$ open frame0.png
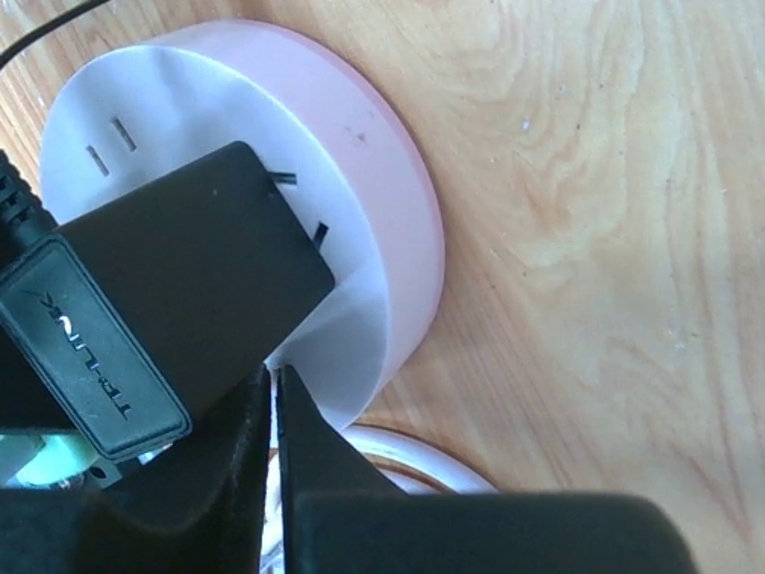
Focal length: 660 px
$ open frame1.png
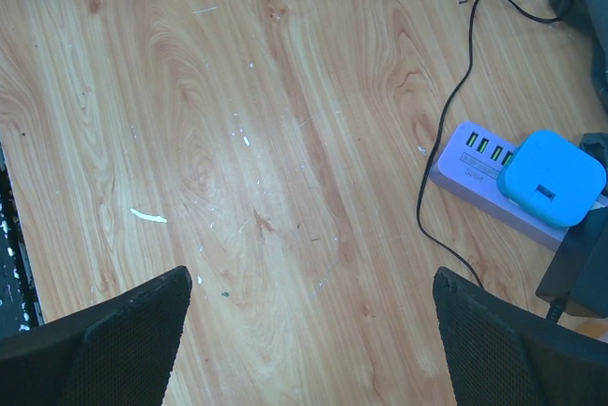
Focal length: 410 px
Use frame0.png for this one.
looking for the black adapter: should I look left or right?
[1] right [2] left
2
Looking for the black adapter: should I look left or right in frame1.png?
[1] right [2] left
1
